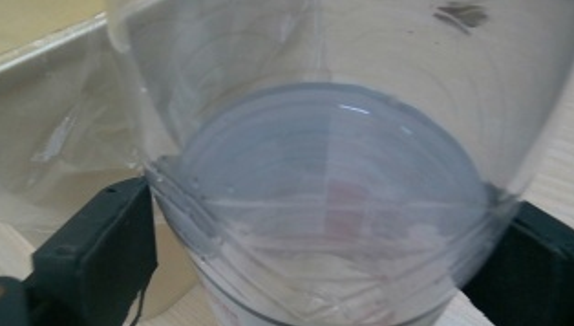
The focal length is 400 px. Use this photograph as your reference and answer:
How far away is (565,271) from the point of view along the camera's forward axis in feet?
0.223

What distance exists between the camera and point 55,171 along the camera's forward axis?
0.346 feet

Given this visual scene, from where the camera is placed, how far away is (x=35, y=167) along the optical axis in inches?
3.99

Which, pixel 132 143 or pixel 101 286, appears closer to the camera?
pixel 101 286

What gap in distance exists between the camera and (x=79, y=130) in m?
0.104

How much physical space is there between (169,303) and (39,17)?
0.177m

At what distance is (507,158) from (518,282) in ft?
0.669

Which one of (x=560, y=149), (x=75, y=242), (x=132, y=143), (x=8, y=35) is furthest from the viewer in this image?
(x=560, y=149)

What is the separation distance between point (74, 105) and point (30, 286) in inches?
2.10

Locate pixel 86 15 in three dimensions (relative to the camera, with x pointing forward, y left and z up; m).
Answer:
(0.241, 0.125, 0.092)

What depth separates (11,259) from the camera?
21.7 centimetres

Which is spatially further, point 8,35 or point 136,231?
point 8,35

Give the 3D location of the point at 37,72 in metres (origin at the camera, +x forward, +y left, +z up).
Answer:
(0.090, 0.059, 0.021)

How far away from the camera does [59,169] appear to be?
0.106 m

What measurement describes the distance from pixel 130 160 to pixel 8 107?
1.21 inches

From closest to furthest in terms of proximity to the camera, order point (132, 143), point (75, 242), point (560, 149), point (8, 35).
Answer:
point (75, 242)
point (132, 143)
point (8, 35)
point (560, 149)

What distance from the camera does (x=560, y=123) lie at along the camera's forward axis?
27.5 cm

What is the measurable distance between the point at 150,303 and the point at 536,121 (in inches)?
10.58

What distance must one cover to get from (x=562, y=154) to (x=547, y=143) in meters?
0.011

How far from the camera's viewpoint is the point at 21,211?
110 mm

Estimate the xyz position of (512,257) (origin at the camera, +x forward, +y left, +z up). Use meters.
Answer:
(0.079, -0.044, -0.018)

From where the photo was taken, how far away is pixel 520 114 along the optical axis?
285mm

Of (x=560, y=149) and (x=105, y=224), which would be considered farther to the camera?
(x=560, y=149)
